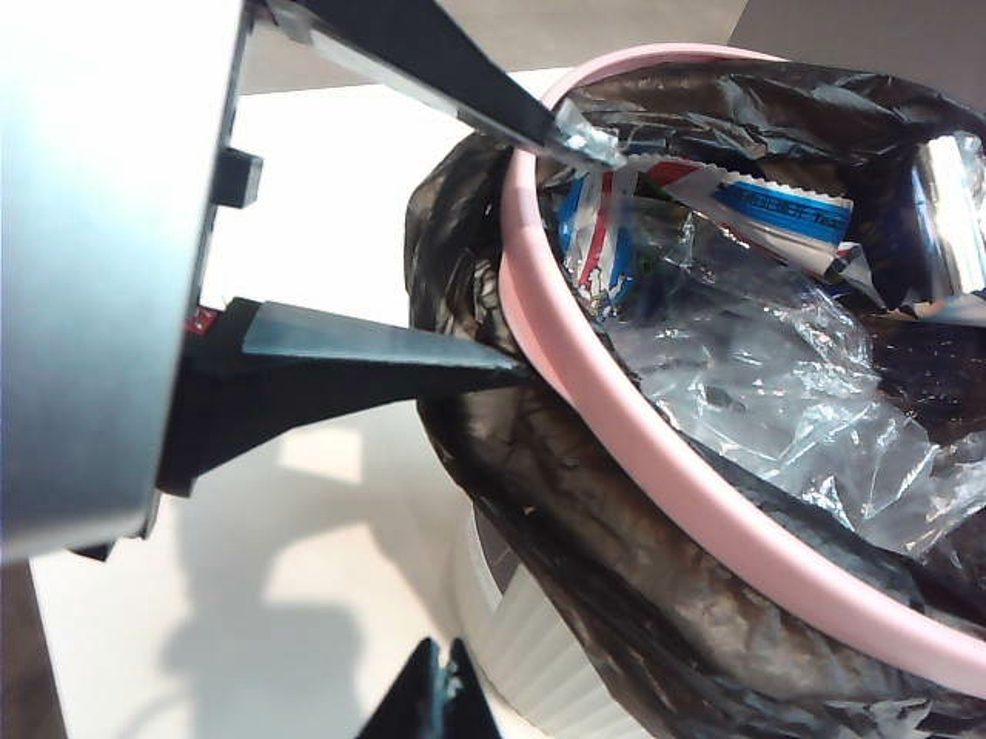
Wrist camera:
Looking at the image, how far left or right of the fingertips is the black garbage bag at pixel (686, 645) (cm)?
right: 4.8 cm
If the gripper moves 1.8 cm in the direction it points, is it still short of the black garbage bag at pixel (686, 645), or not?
yes
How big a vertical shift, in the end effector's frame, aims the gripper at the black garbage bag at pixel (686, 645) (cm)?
down: 5.0 cm
